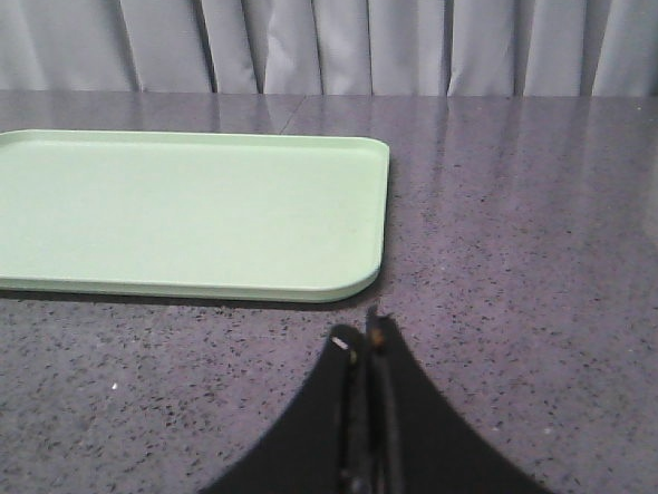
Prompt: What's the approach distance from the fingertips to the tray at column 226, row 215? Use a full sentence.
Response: The forward offset of the tray from the gripper's fingertips along the gripper's pointing direction is 26.2 centimeters.

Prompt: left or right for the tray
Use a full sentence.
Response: With the gripper as reference, the tray sits to the left.

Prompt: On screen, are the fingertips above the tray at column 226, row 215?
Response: No.

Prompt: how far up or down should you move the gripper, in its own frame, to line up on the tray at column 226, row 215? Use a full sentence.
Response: For the arm to point straight at the tray at column 226, row 215, its up/down shift in the gripper's own frame is 6.6 centimeters down.

